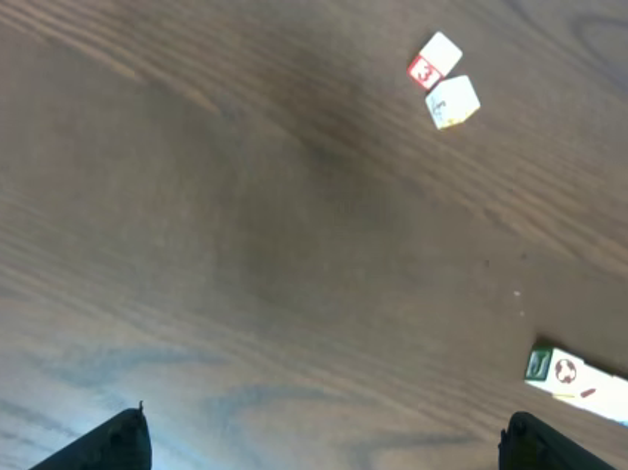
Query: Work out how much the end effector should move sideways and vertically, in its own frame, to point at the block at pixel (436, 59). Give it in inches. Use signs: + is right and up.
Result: [4, 2]
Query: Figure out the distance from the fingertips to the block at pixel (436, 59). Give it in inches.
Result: 15
